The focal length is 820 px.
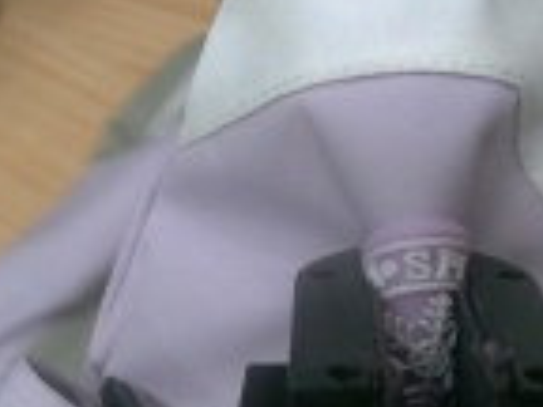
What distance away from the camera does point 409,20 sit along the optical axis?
0.10m

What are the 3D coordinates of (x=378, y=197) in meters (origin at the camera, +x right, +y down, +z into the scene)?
(0.013, -0.001, 0.100)

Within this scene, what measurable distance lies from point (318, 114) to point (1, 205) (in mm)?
288

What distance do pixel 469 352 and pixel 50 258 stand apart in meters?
0.23

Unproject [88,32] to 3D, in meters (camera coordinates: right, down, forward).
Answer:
(-0.089, -0.083, 0.421)

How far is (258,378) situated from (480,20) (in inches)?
1.90

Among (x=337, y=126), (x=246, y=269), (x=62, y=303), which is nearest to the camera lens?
(x=337, y=126)

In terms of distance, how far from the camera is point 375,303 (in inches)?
3.63

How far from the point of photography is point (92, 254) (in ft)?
0.96

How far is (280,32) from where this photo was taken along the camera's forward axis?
10.2 centimetres

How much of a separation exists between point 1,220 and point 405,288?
288 mm

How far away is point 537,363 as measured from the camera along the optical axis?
0.07m

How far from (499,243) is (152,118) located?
27.1cm

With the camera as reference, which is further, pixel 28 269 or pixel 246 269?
pixel 28 269

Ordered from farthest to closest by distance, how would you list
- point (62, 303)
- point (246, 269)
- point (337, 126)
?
1. point (62, 303)
2. point (246, 269)
3. point (337, 126)

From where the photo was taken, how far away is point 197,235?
11.9cm

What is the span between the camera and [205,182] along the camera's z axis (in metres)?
0.11

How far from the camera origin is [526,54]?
0.331 feet

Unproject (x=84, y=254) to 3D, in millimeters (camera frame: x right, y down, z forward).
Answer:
(-65, 18, 293)

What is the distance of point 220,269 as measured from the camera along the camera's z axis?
120 mm

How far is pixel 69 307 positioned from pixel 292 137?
0.21 m

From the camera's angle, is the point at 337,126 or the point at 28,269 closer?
the point at 337,126
